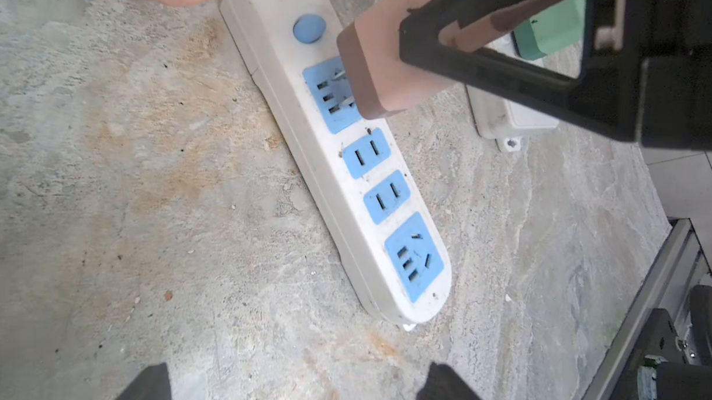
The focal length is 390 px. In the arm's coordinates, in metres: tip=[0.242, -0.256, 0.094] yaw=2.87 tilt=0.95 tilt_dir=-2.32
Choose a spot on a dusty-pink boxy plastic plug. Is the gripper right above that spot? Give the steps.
Dusty-pink boxy plastic plug: at (387, 56)
Spot straight below the gripper: (192, 346)
Offset right in the picture ≈ 0.057 m
Offset up in the picture ≈ 0.112 m
Picture right, in the arm's axes = (cos(yaw), sin(yaw)) = (cos(2.87), sin(2.87)) = (-0.963, 0.268)
Picture up, in the arm's axes = (-sin(yaw), cos(yaw)) = (-0.268, -0.963)
Move = offset right * picture right + offset up * picture up = 0.057 * (-0.963, 0.268) + 0.112 * (-0.268, -0.963) = (-0.085, -0.093) m
Goal = tip + move = (0.242, -0.256) + (-0.085, -0.093) = (0.157, -0.349) m
Length of the move = sqrt((-0.085)^2 + (-0.093)^2) = 0.126 m
Lined up (within 0.02 m)? 0.126 >= 0.02, so no
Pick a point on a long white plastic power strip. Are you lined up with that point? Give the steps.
Long white plastic power strip: at (322, 174)
Spot straight below the gripper: (192, 346)
Offset right in the picture ≈ 0.054 m
Offset up in the picture ≈ 0.072 m
Picture right, in the arm's axes = (cos(yaw), sin(yaw)) = (cos(2.87), sin(2.87)) = (-0.963, 0.268)
Picture up, in the arm's axes = (-sin(yaw), cos(yaw)) = (-0.268, -0.963)
Move = offset right * picture right + offset up * picture up = 0.054 * (-0.963, 0.268) + 0.072 * (-0.268, -0.963) = (-0.071, -0.055) m
Goal = tip + move = (0.242, -0.256) + (-0.071, -0.055) = (0.171, -0.311) m
Length of the move = sqrt((-0.071)^2 + (-0.055)^2) = 0.090 m
Lined up (within 0.02 m)? 0.090 >= 0.02, so no
